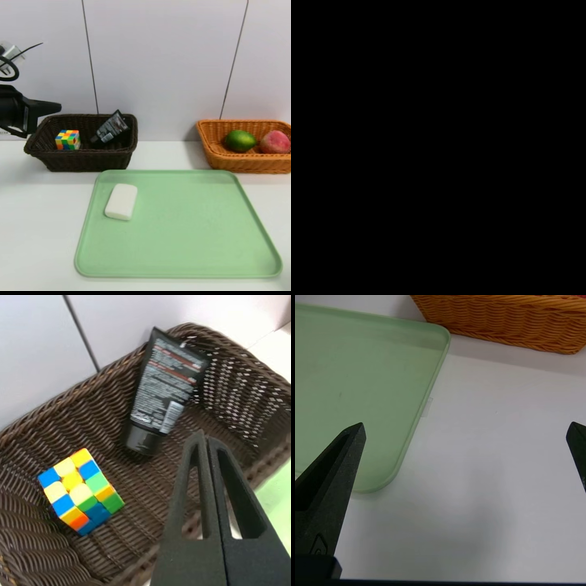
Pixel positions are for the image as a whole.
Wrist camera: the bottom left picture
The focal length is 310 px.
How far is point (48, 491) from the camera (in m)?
0.297
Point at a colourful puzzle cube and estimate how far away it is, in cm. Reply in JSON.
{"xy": [80, 490], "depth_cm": 29.7}
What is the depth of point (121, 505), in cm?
34.1
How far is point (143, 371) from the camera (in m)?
0.329
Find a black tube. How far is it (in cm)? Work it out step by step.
Position in the image: (162, 392)
Edge pixels: (132, 450), (182, 342)
Span in pixels = √((182 − 132)² + (450 − 342)²) = 119 px
True span ≈ 13.0 cm
Distance from the camera = focal length × true span ÷ span in pixels = 310 × 13.0 ÷ 119 = 33.9 cm
